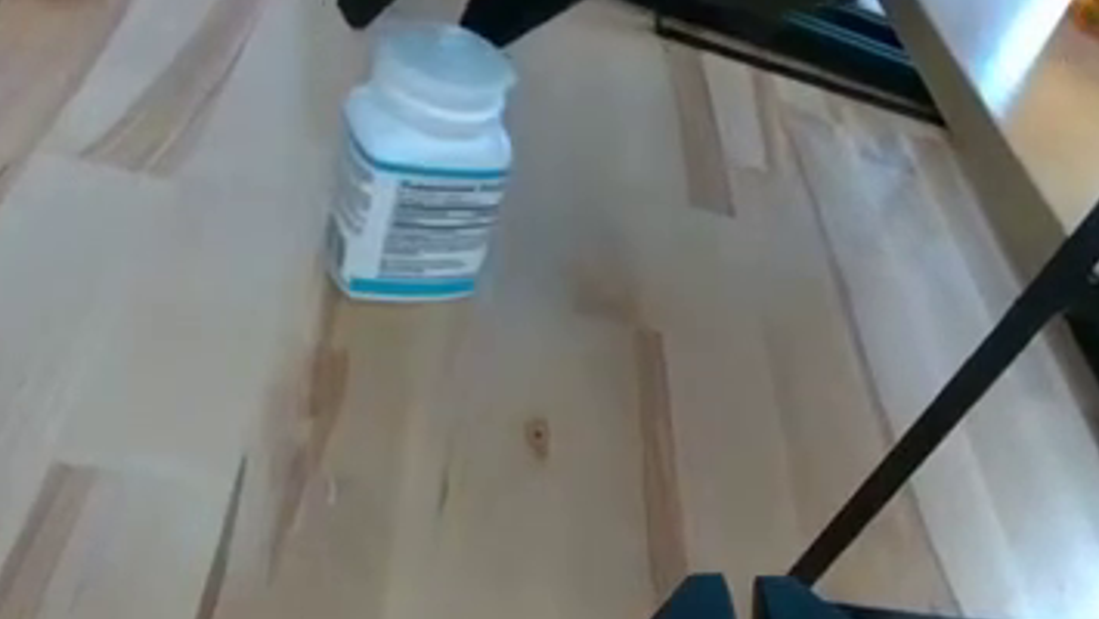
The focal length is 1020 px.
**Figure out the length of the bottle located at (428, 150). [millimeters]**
87 millimeters

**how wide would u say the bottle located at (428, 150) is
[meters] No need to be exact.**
0.05 meters

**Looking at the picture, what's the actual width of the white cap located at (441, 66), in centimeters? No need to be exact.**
4 centimeters

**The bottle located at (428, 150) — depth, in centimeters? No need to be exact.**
30 centimeters

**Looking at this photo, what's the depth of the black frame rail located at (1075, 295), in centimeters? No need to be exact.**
21 centimeters

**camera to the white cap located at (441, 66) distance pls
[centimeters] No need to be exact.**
29 centimeters

